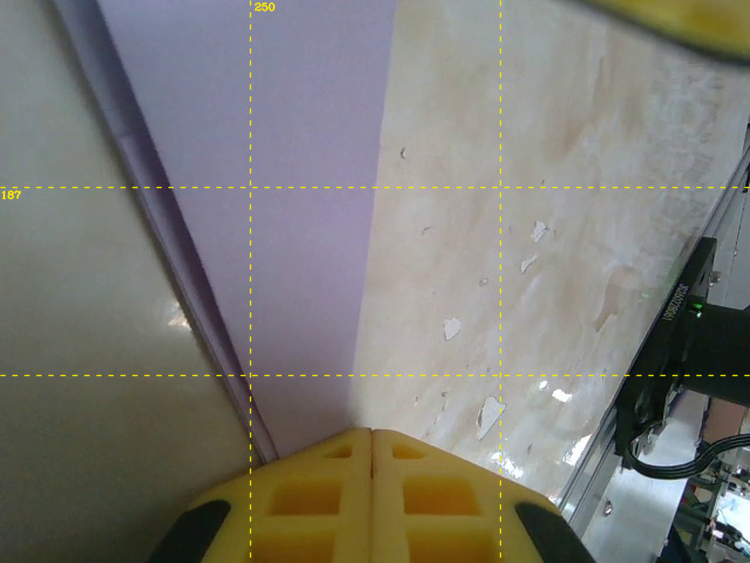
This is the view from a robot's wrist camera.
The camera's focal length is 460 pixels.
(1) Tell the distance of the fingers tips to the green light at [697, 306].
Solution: 12.3 in
